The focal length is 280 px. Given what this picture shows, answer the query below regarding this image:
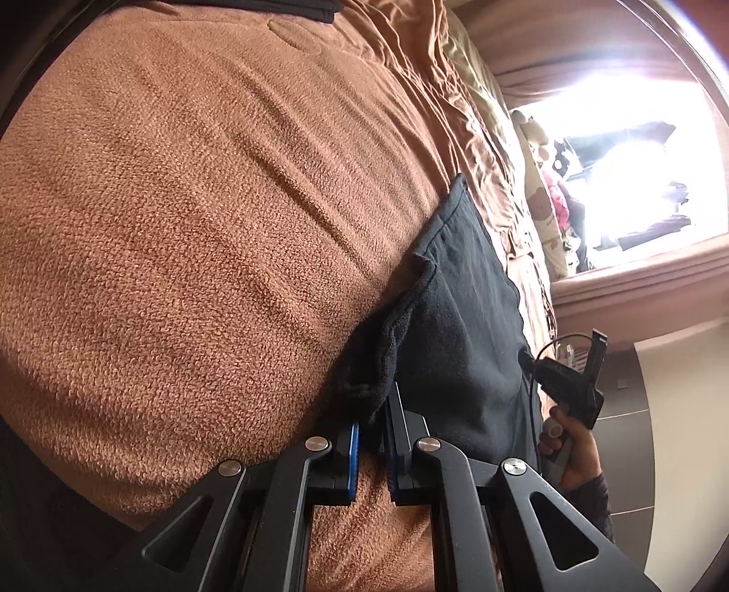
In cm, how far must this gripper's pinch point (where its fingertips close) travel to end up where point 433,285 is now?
7.6

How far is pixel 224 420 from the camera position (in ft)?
0.21

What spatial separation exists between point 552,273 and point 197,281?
2.04 metres

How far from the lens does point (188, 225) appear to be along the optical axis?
0.07 metres

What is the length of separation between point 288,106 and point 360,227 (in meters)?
0.08

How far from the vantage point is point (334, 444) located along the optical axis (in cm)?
7.8

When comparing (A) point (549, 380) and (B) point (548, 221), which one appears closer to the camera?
(A) point (549, 380)

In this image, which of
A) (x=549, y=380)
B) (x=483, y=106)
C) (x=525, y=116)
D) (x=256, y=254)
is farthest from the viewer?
(x=525, y=116)

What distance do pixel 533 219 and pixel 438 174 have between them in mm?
1620

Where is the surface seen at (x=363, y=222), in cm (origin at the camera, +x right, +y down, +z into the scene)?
(-0.2, -5.0, 14.6)

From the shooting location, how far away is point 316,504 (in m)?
0.06

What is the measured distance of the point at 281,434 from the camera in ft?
0.26

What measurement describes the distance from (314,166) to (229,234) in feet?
0.22

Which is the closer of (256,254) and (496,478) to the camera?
(496,478)

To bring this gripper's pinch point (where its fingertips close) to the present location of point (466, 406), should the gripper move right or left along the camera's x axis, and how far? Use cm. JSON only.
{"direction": "right", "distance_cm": 6.2}

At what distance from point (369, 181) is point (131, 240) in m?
0.14

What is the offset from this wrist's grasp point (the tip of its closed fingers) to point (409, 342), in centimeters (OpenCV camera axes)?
(2.2, -2.1, 0.9)

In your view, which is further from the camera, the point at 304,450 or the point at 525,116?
the point at 525,116

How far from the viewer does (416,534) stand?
0.11 m

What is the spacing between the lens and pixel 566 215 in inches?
56.40

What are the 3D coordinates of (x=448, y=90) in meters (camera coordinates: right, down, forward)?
(0.187, -0.508, 0.462)

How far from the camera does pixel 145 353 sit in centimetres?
5.2

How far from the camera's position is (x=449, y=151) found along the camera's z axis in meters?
0.32

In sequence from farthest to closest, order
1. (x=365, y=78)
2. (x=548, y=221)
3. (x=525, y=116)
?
(x=548, y=221) > (x=525, y=116) > (x=365, y=78)

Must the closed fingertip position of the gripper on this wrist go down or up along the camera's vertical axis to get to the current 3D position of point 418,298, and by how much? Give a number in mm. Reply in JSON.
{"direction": "up", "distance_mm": 43}

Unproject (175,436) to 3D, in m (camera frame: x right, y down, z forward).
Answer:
(-0.048, 0.031, 0.053)

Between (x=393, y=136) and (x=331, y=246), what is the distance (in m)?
0.15
